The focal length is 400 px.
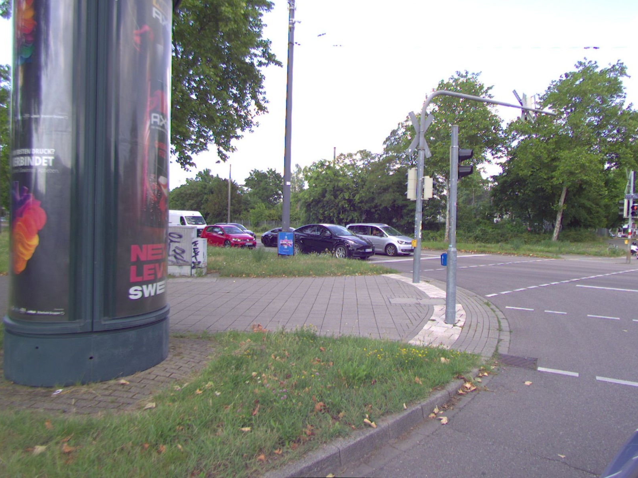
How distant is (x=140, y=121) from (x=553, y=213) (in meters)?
42.5

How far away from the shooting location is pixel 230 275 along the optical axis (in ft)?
38.4

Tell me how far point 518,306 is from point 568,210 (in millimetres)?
35480

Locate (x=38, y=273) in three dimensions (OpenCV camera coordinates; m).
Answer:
(-2.59, 0.31, 3.75)

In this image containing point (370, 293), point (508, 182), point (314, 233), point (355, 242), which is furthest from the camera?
point (508, 182)

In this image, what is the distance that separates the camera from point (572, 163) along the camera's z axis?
27.4 m

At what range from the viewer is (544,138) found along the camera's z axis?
33.2 meters

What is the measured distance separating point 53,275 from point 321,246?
15039mm

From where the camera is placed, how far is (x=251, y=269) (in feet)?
40.5

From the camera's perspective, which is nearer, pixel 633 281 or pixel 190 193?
pixel 633 281

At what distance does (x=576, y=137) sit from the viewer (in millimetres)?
32093

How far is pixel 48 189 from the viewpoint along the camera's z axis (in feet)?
12.2

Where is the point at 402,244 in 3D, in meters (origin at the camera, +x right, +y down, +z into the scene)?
(4.20, 0.27, 19.76)

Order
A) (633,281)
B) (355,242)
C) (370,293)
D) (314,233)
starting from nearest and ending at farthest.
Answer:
(370,293) < (633,281) < (355,242) < (314,233)

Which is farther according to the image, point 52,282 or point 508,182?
point 508,182

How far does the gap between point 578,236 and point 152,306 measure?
135 feet

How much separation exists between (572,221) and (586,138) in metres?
14.4

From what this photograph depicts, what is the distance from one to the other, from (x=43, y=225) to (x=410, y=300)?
6.66 m

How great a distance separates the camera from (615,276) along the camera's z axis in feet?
41.7

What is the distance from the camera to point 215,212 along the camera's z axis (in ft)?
226

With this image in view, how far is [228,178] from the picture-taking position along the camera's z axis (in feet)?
236

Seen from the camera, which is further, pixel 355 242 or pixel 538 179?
pixel 538 179

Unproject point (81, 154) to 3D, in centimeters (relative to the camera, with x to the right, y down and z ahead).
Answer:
(-220, -76, 375)
